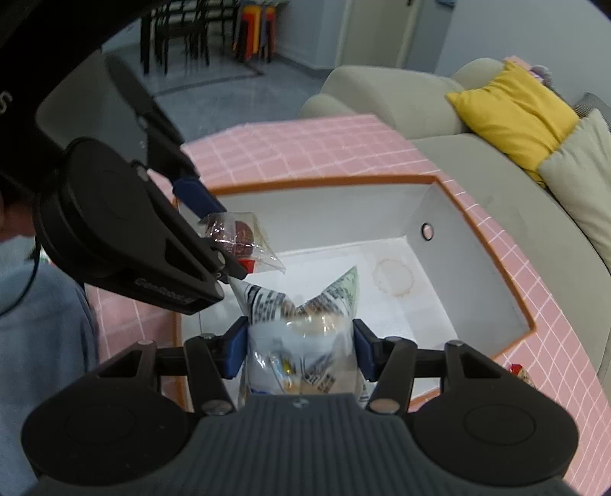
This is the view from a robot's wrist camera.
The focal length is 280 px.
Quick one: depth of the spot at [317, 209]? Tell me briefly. Along the camera's viewing axis, the spot at [317, 209] is 31.2 cm out.
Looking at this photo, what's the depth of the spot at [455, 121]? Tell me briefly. The estimated depth of the spot at [455, 121] from the camera is 72.8 cm.
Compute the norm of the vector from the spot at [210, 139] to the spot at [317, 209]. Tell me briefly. Taking depth into account, the spot at [210, 139] and the spot at [317, 209] are 32.1 cm apart.
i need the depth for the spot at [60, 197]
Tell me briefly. From the lens, the spot at [60, 197] is about 5.2 cm away.
